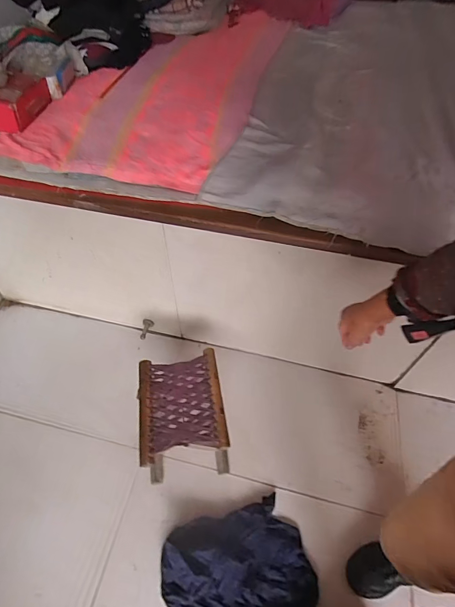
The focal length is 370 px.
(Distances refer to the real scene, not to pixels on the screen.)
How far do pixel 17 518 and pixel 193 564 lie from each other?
22.21 inches

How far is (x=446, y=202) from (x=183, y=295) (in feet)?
2.658

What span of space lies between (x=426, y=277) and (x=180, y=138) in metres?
0.794

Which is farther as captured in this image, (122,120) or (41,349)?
(41,349)

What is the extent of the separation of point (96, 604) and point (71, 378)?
65.1 centimetres

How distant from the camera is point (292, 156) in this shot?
953mm

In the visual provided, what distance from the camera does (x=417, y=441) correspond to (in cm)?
127.6

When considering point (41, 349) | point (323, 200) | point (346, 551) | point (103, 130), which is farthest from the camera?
point (41, 349)

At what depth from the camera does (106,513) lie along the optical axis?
1183mm

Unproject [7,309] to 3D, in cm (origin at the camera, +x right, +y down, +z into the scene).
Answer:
(-91.2, 1.4, 154.4)

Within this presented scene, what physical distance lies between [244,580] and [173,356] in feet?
2.237

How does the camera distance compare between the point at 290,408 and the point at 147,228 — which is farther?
the point at 290,408

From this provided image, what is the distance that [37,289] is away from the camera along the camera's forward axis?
56.89 inches

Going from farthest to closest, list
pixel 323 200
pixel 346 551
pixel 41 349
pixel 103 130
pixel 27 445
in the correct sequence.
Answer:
1. pixel 41 349
2. pixel 27 445
3. pixel 346 551
4. pixel 103 130
5. pixel 323 200

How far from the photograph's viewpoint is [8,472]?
125.1 cm

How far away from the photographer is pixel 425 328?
0.543m

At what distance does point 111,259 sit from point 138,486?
684 mm

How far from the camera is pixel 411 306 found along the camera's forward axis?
0.517 metres

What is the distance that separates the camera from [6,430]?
4.254 ft

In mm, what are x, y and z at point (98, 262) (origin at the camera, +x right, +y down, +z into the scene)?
(-419, -141, 1184)

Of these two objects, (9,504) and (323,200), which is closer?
(323,200)

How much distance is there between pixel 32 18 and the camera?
1292 mm

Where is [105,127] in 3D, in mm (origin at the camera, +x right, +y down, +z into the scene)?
(-349, -507, 990)
